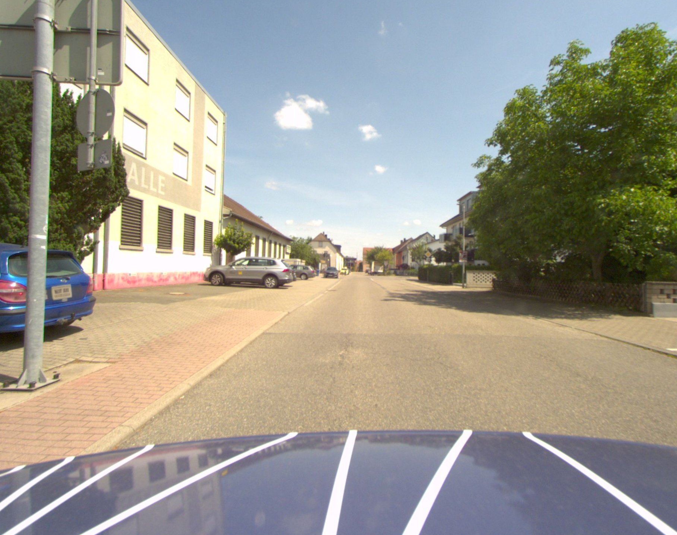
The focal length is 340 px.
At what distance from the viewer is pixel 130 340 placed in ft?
20.9

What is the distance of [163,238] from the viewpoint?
16.8 m

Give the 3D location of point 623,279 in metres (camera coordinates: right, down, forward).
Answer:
(11.11, 0.47, 12.67)

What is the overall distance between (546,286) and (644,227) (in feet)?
20.5

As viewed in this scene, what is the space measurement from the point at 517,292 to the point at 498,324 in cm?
972

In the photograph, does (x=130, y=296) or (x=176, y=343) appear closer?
(x=176, y=343)

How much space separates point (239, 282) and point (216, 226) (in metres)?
6.55

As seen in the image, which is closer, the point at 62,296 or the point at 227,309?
the point at 62,296

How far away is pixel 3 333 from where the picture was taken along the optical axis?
4.71m

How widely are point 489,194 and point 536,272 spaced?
562cm

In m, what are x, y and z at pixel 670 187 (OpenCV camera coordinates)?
(10.60, -2.55, 10.28)

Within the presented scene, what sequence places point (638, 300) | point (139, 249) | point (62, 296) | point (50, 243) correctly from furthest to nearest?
point (139, 249), point (638, 300), point (50, 243), point (62, 296)

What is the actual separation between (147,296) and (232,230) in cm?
1083

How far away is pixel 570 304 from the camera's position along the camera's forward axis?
12948 millimetres

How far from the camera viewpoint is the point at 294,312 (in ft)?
33.7

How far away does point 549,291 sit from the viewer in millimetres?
14567

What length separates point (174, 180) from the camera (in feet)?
57.1

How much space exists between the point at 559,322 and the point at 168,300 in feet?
40.0

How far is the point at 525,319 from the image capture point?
10071 millimetres

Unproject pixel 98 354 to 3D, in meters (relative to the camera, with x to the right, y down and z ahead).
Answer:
(-3.72, 1.34, 5.49)

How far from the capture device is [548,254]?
498 inches

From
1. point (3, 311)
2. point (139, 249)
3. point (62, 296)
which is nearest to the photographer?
point (3, 311)

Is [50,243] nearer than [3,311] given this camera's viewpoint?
No
